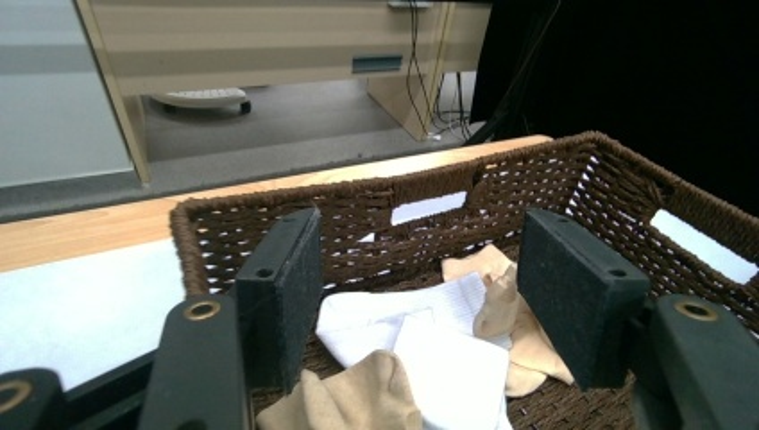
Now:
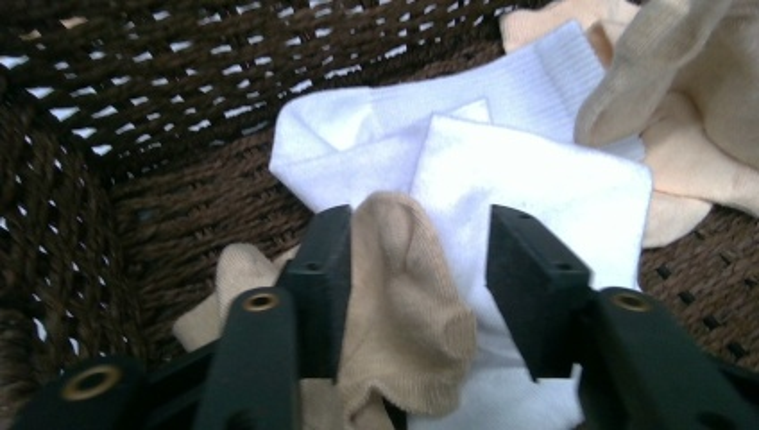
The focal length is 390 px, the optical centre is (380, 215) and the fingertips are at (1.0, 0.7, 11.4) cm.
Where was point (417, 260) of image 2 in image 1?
[395, 384]
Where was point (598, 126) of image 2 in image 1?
[484, 328]
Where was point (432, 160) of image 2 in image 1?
[403, 338]
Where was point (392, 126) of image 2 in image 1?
[381, 316]
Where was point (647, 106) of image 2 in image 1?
[508, 320]
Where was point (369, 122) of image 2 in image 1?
[369, 313]
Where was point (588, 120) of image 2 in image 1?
[477, 325]
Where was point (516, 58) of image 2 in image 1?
[448, 285]
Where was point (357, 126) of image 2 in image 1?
[362, 314]
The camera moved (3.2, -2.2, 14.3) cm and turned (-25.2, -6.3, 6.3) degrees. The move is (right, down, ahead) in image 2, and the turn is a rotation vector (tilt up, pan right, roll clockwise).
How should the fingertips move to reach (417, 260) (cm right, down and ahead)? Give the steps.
Same point in image 1: (395, 384)
Lens distortion: small
Without the rotation = (395, 384) rotated by (25.2, 6.3, -6.3) degrees = (444, 199)
Shift in y = 199 − 260 = -61 px
Pixels from centre = 199 − 215 = -16 px
Depth = (focal length × move down − pixels from centre × move ahead) ÷ shift = (390 × (-2.2) − (-16) × 14.3) ÷ (-61) = (-858 − (-228.8)) ÷ (-61) = -629.2 ÷ (-61) = 10.3 cm
Right of the camera = (x − centre x) × depth ÷ focal length = (417 − 380) × 10.3 ÷ 390 = 1.0 cm
Down from the camera = (y − centre y) × depth ÷ focal length = (260 − 215) × 10.3 ÷ 390 = 1.2 cm
Offset = (right, down, depth) − fingertips = (1.0, 1.2, 10.3) − (1.0, 0.7, 11.4) = (0.0, 0.5, -1.1) cm
Is that point where the fingertips would close? yes
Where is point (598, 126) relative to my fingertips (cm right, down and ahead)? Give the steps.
Same point in image 1: (484, 328)
Lens distortion: small
Without the rotation = (484, 328) rotated by (25.2, 6.3, -6.3) degrees = (532, 139)
Shift in x = 532 − 598 = -66 px
Pixels from centre = 532 − 380 = 152 px
Depth = (focal length × move right − pixels from centre × move ahead) ÷ shift = (390 × 3.2 − 152 × 14.3) ÷ (-66) = (1248 − 2173.6) ÷ (-66) = -925.6 ÷ (-66) = 14.0 cm
Right of the camera = (x − centre x) × depth ÷ focal length = (598 − 380) × 14.0 ÷ 390 = 7.8 cm
Down from the camera = (y − centre y) × depth ÷ focal length = (126 − 215) × 14.0 ÷ 390 = -3.2 cm
Offset = (right, down, depth) − fingertips = (7.8, -3.2, 14.0) − (1.0, 0.7, 11.4) = (6.8, -3.9, 2.6) cm
Is that point where the fingertips would close? no
